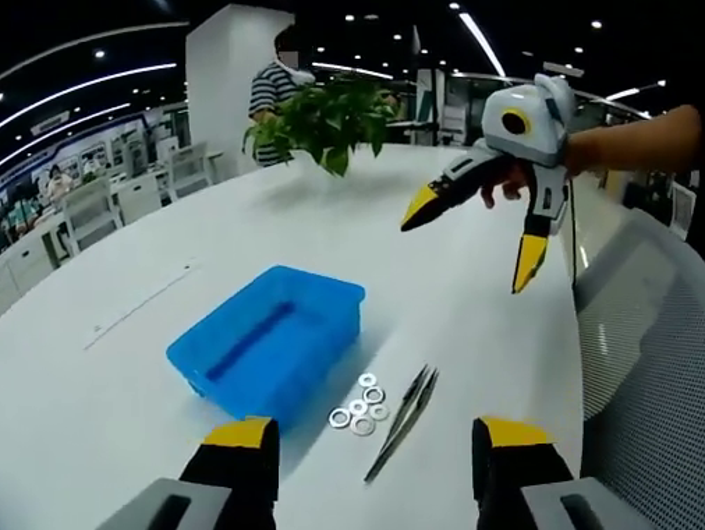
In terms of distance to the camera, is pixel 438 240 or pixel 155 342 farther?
pixel 438 240

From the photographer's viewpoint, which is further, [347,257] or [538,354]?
[347,257]

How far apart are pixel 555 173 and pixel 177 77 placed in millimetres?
5841

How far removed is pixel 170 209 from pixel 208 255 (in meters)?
0.544

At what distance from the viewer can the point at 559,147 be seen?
197 millimetres

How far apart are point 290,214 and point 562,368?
60.5 cm

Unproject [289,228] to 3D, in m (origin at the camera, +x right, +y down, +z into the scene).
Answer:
(-0.129, -0.076, 0.589)

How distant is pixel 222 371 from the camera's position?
10.26 inches

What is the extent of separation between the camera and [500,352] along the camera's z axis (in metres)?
0.263

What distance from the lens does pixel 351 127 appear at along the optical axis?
0.662 metres

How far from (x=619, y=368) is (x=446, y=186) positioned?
0.261m

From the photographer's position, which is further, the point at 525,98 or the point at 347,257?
the point at 347,257

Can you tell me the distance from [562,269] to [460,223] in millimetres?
227

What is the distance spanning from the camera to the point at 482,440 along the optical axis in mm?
85

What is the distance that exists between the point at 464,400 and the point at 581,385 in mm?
129

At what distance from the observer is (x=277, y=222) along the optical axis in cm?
62.2

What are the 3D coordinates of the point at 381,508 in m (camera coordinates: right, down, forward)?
(0.016, 0.161, 0.146)

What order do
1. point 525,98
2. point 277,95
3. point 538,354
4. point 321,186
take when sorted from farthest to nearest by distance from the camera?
1. point 277,95
2. point 321,186
3. point 538,354
4. point 525,98

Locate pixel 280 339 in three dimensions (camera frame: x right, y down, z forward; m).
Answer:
(-0.077, 0.078, 0.301)

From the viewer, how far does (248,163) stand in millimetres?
2778

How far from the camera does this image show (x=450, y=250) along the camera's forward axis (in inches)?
18.30

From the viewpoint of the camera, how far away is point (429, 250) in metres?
0.465

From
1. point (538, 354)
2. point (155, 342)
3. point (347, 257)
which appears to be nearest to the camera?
point (538, 354)
